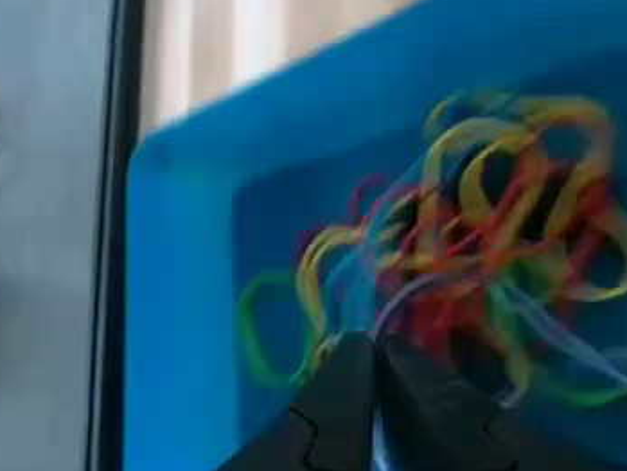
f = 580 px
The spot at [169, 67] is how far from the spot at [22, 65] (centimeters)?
255.5 centimeters
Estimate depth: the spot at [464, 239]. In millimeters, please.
229 millimeters
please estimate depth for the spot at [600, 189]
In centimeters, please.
20.9 centimeters
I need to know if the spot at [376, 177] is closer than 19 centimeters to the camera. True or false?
false
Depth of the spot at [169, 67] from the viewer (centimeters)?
43.0 centimeters
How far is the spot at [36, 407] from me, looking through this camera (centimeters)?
201.3 centimeters
